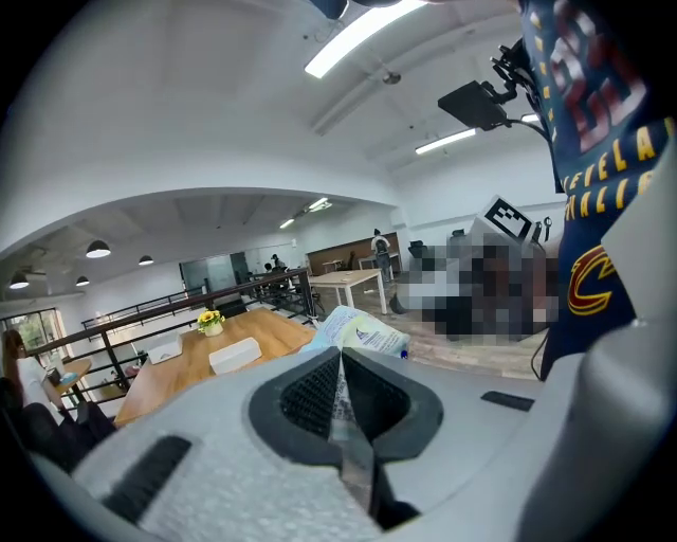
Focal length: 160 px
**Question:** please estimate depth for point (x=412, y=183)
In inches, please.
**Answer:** 147.2 inches.

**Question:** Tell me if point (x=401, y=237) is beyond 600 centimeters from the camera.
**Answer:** No.

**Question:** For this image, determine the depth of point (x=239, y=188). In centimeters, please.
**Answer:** 162.6 centimeters.

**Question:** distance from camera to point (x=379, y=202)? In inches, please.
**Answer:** 140.0 inches.

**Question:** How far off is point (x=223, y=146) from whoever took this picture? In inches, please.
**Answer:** 56.6 inches.

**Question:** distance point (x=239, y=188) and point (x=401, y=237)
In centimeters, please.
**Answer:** 410.8 centimeters.

